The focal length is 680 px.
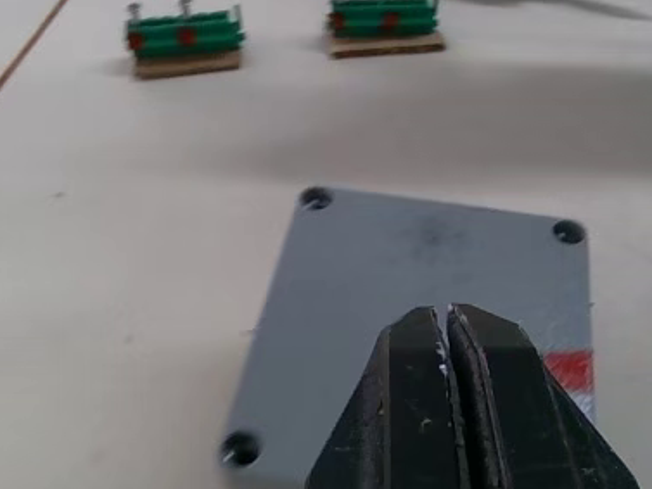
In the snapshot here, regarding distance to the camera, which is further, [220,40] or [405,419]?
[220,40]

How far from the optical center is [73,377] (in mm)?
199

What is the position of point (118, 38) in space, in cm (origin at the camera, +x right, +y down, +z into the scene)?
(-9.0, -9.0, 30.7)

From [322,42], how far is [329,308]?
18.5cm

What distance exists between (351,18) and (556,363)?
7.86 inches

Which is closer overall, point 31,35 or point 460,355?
point 460,355

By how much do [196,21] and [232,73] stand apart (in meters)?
0.03

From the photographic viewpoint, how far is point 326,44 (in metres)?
0.30

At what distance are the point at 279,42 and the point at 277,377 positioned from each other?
0.20 metres

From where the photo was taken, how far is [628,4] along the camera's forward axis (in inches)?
12.51

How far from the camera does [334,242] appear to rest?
0.16m

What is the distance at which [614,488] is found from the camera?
0.06m

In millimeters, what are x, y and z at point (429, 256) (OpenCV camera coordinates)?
(24, 3, 154)

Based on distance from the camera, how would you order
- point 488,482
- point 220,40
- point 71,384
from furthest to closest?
point 220,40 → point 71,384 → point 488,482

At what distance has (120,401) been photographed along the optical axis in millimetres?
193

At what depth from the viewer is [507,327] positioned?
7.9cm

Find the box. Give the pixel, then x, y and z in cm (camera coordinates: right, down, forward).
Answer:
(374, 266), at (1.1, 0.5, 15.2)

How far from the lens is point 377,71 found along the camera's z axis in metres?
0.29
